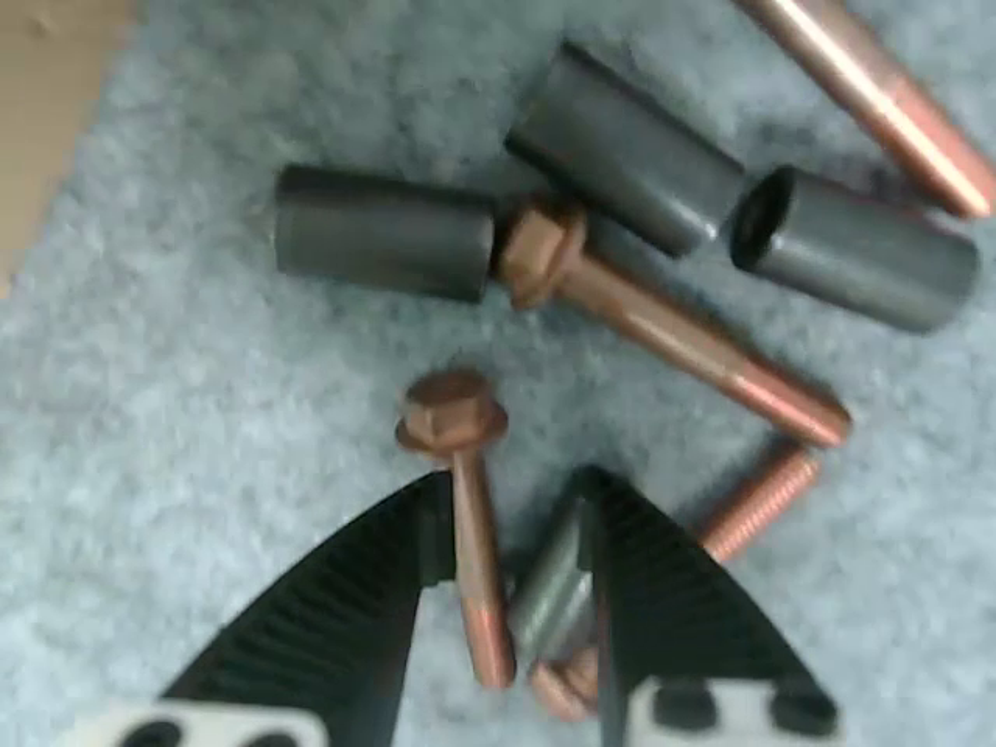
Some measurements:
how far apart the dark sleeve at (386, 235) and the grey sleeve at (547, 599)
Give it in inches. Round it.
approx 3 inches
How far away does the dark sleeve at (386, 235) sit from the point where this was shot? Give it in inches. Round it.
Maybe 4 inches.
